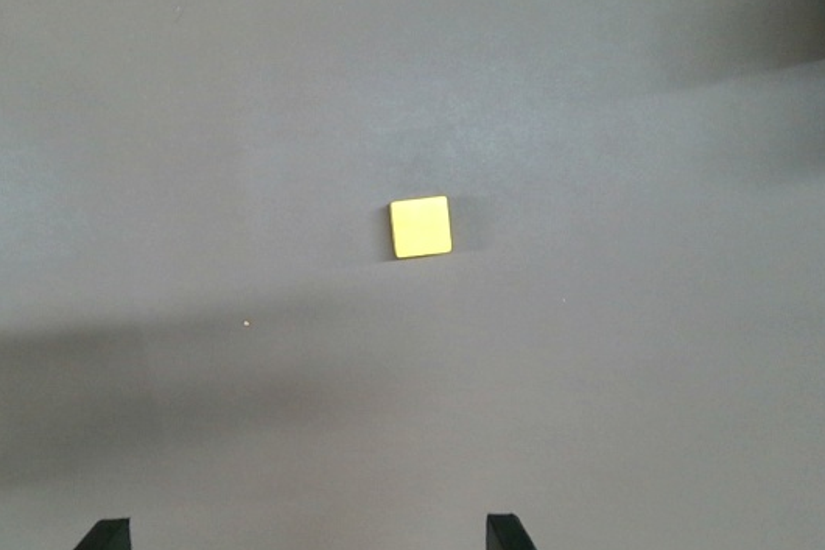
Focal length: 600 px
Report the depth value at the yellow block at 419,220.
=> 53 centimeters
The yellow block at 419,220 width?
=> 5 centimeters
